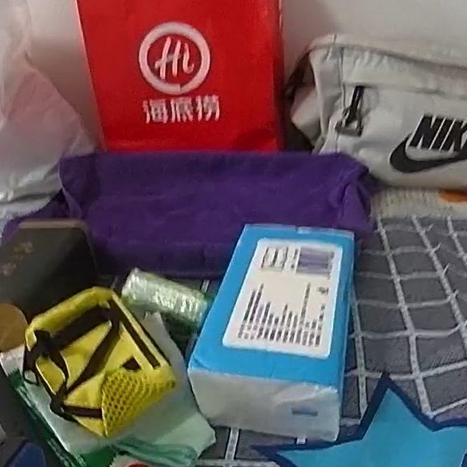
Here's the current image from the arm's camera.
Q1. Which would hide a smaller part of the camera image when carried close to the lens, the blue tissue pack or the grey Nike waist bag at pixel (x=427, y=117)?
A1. the blue tissue pack

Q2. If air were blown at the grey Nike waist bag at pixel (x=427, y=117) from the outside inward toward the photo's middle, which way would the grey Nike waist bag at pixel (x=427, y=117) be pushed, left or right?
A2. left

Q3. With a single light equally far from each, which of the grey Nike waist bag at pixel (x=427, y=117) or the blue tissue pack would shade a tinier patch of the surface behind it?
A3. the blue tissue pack

